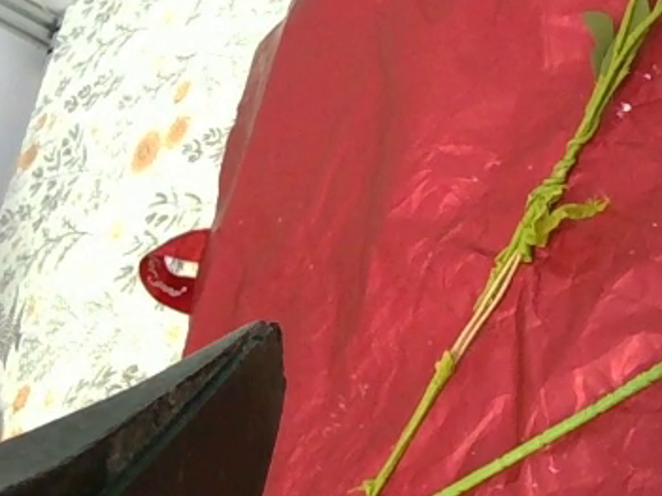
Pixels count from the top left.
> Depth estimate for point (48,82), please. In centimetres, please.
Close to 89.5 cm.
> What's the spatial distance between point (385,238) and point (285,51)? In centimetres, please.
I'd say 16.9 cm.
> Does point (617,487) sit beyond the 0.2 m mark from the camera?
yes
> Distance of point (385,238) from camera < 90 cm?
yes
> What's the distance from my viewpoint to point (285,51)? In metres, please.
Its depth is about 0.528 m.
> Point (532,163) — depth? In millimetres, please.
Roughly 377 mm.
